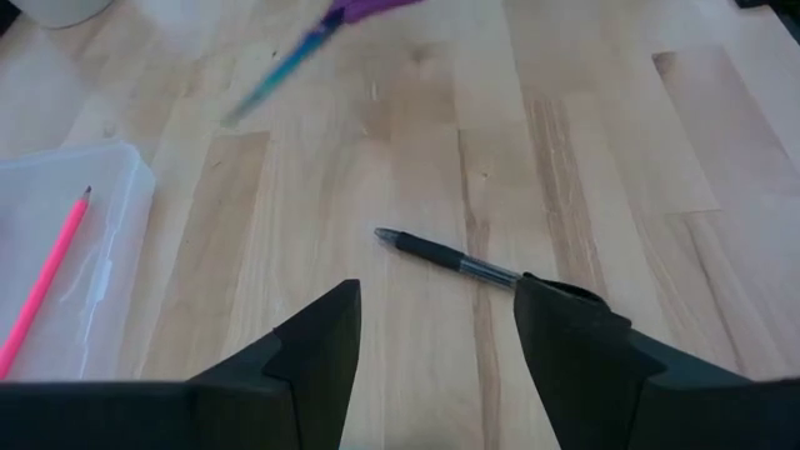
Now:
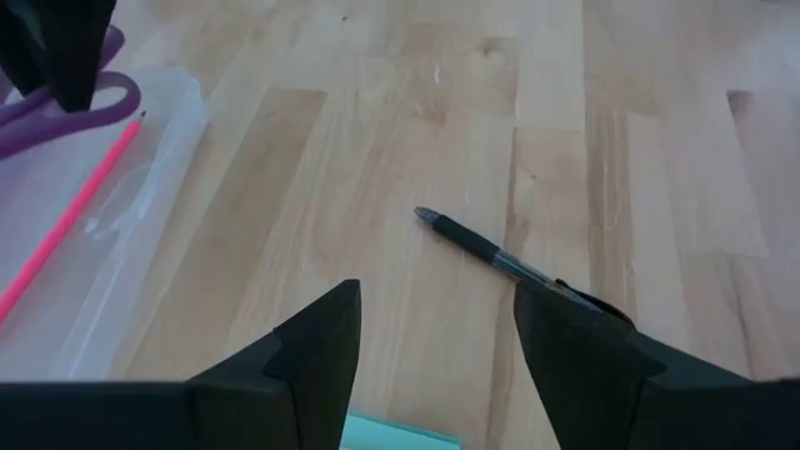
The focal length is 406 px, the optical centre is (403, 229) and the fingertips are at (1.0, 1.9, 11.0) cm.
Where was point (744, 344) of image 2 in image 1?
[712, 298]
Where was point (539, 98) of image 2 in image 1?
[477, 96]
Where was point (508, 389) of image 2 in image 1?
[497, 395]
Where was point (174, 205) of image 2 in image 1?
[136, 276]
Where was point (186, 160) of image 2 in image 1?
[140, 228]
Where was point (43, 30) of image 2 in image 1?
out of view
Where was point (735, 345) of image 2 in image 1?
[705, 302]
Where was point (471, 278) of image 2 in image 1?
[441, 289]
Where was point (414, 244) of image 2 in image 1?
[380, 265]
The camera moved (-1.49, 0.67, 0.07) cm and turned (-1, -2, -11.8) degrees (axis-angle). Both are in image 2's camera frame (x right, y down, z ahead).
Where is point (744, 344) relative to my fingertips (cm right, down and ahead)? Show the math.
Same point in image 1: (712, 298)
Lens distortion: small
With the camera's turn undone = (712, 298) rotated by (1, 2, 11.8) degrees = (713, 357)
Parallax in x = 713 − 744 = -31 px
Pixels from centre = 713 − 403 = 310 px
Depth = (focal length × move right − pixels from centre × move ahead) / parallax = (406 × (-1.49) − 310 × 0.07) / (-31) = (-604.94 − 21.7) / (-31) = -626.64 / (-31) = 20.2 cm
Right of the camera ≈ 17.2 cm
Down from the camera ≈ 5.8 cm
Offset = (right, down, depth) − fingertips = (17.2, 5.8, 20.2) − (1.0, 1.9, 11.0) = (16.2, 3.9, 9.2) cm
Would closing now pinch that exact spot? no
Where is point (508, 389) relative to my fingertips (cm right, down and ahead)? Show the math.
Same point in image 1: (497, 395)
Lens distortion: small
With the camera's turn undone = (497, 395) rotated by (1, 2, 11.8) degrees = (476, 405)
Parallax in x = 476 − 508 = -32 px
Pixels from centre = 476 − 403 = 73 px
Depth = (focal length × move right − pixels from centre × move ahead) / parallax = (406 × (-1.49) − 73 × 0.07) / (-32) = (-604.94 − 5.11) / (-32) = -610.05 / (-32) = 19.1 cm
Right of the camera = (x − centre x) × depth / focal length = (508 − 403) × 19.1 / 406 = 4.9 cm
Down from the camera = (y − centre y) × depth / focal length = (389 − 229) × 19.1 / 406 = 7.5 cm
Offset = (right, down, depth) − fingertips = (4.9, 7.5, 19.1) − (1.0, 1.9, 11.0) = (3.9, 5.6, 8.1) cm
Would closing now pinch that exact spot? no
